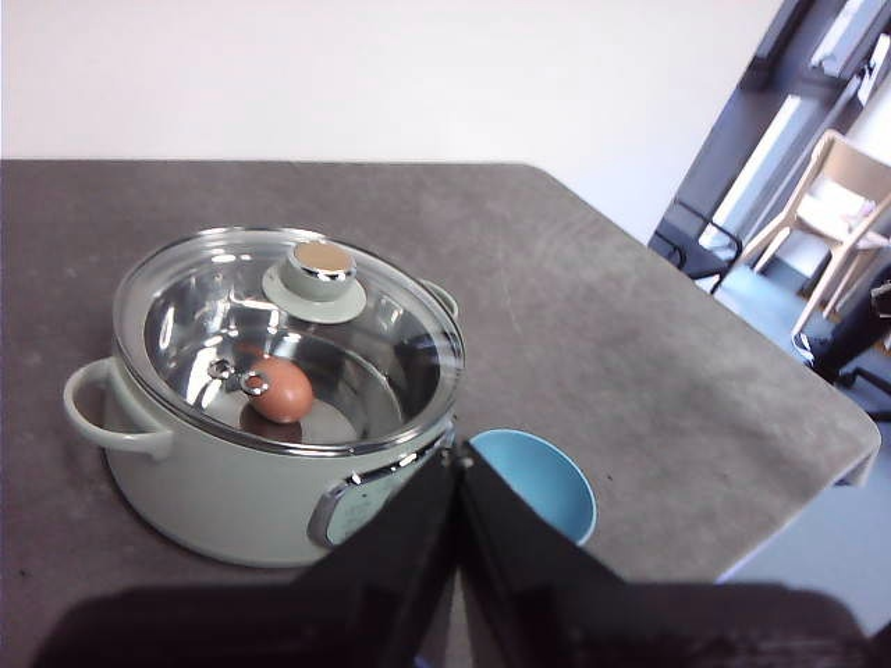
How far to the side of the end effector does the lid at (230, 306) lie?

left 17.6 cm

Left or right: which way must the jaws travel to line up with the brown egg at (286, 402)?

left

How far does the camera sit from the brown egg at (286, 402)?

45.5 cm

